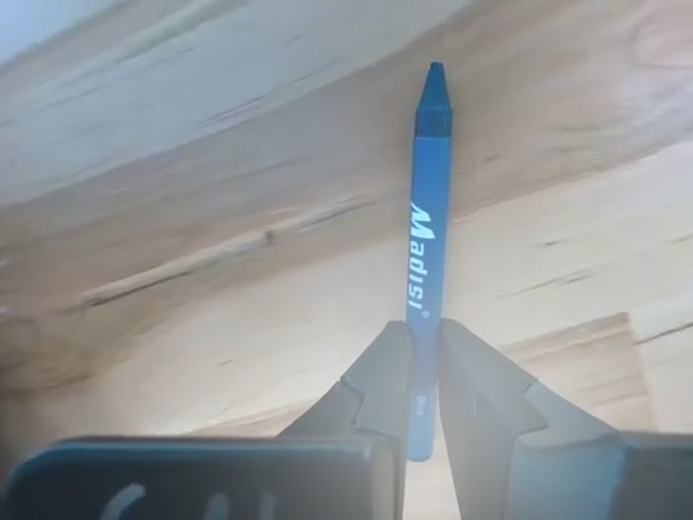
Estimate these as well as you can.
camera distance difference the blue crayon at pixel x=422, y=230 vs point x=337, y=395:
28 millimetres.
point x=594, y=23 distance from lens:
87 millimetres.
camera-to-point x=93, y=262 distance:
123 millimetres.
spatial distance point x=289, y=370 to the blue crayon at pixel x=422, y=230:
51 millimetres.
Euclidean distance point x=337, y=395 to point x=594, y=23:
85 millimetres.
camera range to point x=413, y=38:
94 millimetres.
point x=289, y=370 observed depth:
120 millimetres.
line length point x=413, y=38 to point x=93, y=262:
94 millimetres.
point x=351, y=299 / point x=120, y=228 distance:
59 millimetres.
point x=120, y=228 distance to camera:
119 millimetres.
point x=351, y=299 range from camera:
112 millimetres.
